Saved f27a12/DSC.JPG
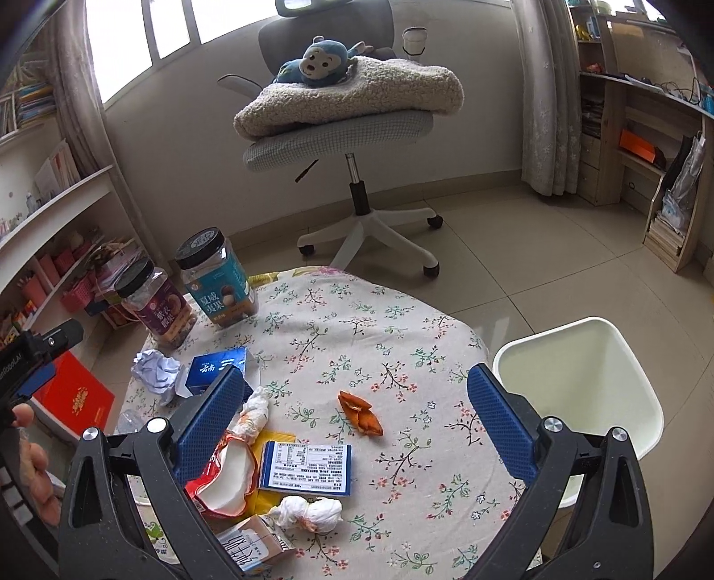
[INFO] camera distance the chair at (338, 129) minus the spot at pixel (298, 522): 34.5 cm.
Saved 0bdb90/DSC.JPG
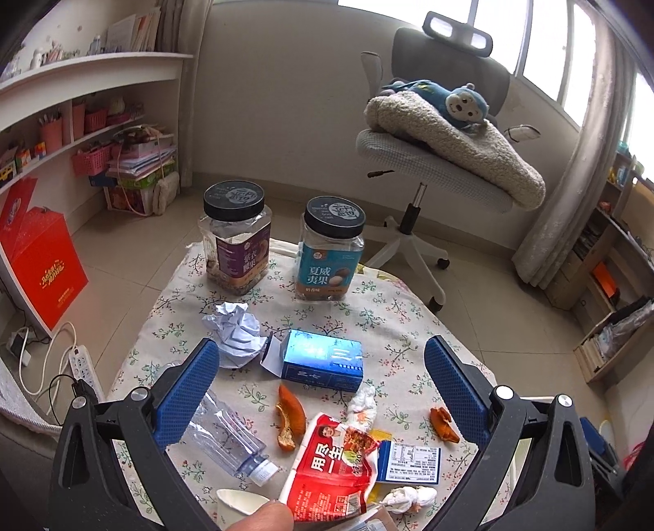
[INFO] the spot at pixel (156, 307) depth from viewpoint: 29.0 cm.
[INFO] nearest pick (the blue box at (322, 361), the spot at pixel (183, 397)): The spot at pixel (183, 397).
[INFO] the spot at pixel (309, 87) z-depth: 91.2 cm.
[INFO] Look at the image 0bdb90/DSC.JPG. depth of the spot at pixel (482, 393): 6.6 cm.
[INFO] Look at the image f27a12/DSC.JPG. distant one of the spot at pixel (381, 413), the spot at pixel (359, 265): The spot at pixel (359, 265).
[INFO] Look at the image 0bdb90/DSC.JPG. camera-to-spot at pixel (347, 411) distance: 26.6 cm.
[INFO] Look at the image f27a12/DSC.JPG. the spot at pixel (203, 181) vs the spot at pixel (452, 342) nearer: The spot at pixel (452, 342).
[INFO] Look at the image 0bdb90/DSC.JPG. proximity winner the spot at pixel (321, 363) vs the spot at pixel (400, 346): The spot at pixel (321, 363).
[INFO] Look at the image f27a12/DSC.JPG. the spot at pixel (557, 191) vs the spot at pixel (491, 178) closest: The spot at pixel (557, 191).
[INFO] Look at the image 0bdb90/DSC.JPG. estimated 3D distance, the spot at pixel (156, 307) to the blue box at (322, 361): 23.5 cm.
